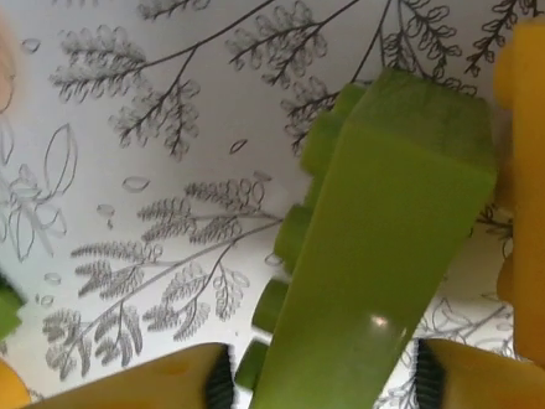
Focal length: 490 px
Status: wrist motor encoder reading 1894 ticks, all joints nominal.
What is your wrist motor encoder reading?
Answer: 1894 ticks
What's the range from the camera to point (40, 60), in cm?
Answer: 10.8 centimetres
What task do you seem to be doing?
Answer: Picking up a toy block
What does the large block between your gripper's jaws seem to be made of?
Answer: It seems to be made of shiny plastic.
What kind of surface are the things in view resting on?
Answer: They are on a white surface printed with dark drawings of leafy branches.
